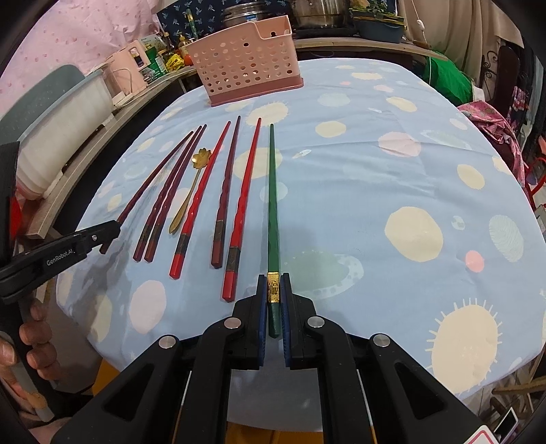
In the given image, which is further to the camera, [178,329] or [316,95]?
[316,95]

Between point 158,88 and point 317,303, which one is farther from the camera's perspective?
point 158,88

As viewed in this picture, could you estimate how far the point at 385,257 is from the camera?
12.5cm

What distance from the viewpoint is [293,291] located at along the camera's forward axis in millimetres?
130

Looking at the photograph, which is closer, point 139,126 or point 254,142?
point 254,142

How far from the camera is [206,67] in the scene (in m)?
0.285

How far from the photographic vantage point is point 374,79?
288 mm

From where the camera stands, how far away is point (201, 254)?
16.3 cm

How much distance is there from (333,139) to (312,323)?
0.626 ft

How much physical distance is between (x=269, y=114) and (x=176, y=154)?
145mm

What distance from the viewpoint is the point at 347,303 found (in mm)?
117

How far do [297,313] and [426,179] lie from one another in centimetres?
16.3

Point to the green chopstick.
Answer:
[273, 205]

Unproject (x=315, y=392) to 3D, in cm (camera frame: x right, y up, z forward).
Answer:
(2.3, -9.2, 9.1)

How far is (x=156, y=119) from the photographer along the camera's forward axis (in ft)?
1.458

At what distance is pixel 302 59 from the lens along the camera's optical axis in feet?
2.084

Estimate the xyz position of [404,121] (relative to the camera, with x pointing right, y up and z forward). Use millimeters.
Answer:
(159, 132, 198)

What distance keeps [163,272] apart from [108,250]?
116 millimetres
